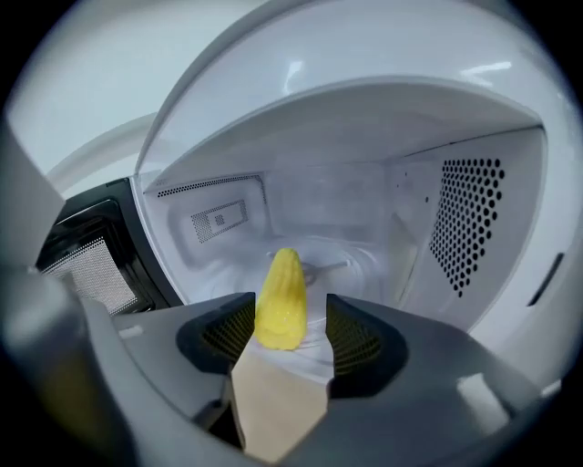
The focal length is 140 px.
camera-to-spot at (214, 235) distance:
10.2 in
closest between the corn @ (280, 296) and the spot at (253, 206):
the corn @ (280, 296)
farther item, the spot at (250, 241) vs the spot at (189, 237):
the spot at (250, 241)
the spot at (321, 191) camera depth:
11.8 in
